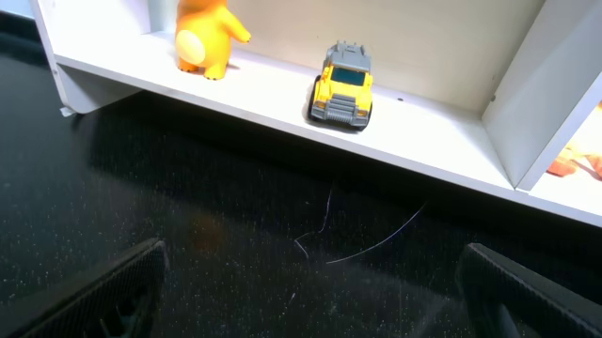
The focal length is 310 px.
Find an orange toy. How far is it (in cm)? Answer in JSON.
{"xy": [208, 23], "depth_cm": 34.1}
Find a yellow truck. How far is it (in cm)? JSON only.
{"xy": [341, 94], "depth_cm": 28.7}
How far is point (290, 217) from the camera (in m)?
0.331
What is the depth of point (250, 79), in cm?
39.4
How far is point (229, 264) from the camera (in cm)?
27.0
